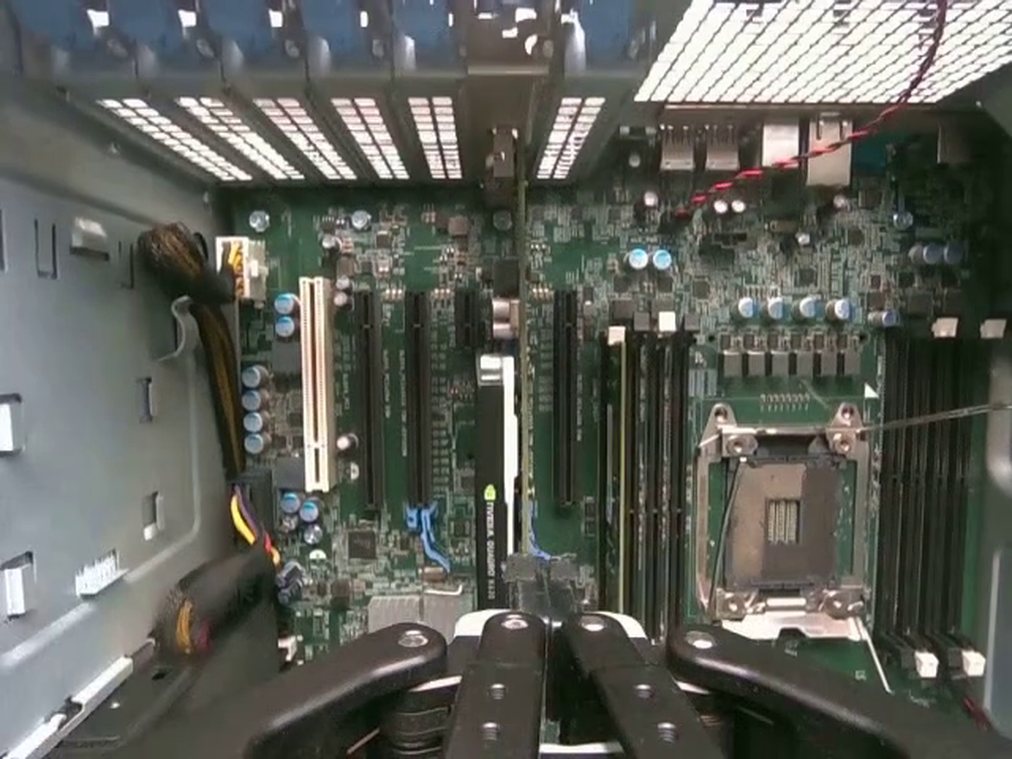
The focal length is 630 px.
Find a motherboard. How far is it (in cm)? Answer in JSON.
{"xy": [620, 383], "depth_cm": 24.1}
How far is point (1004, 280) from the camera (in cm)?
26.3
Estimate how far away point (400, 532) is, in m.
0.266
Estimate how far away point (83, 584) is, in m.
0.169
